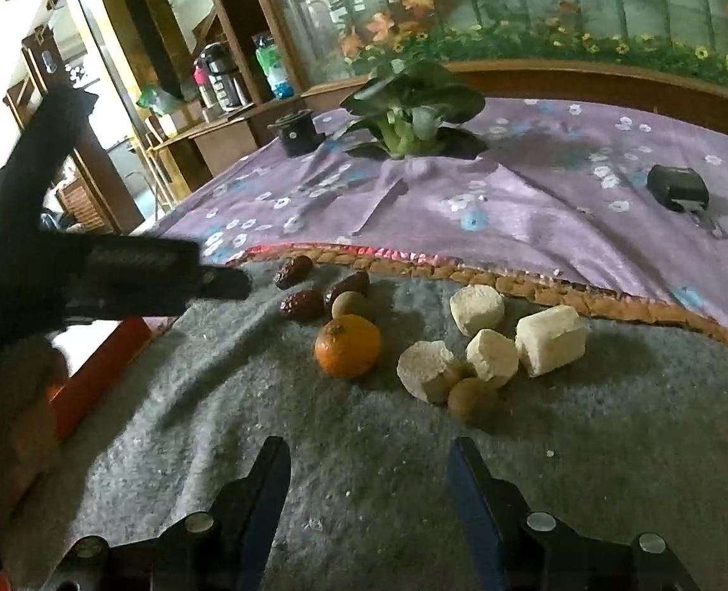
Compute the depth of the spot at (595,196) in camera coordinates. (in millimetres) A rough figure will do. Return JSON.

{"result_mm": 285}

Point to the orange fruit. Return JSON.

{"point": [346, 346]}

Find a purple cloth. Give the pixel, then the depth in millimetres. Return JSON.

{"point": [548, 203], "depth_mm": 252}

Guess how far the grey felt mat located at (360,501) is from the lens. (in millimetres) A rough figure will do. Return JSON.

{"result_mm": 146}

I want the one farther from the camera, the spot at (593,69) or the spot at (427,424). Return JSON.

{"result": "spot at (593,69)"}

